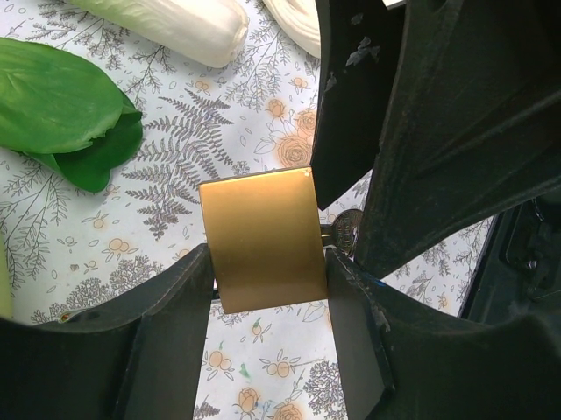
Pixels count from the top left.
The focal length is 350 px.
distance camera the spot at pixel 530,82 ~0.089 m
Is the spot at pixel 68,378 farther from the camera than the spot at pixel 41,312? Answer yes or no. no
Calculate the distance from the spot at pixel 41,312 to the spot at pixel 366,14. ~0.307 m
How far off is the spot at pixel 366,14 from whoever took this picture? ~0.138 m
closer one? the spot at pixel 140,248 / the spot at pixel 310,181 the spot at pixel 310,181
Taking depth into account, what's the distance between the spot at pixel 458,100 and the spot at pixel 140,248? ~0.277 m
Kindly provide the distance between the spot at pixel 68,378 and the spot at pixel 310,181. ~0.101 m
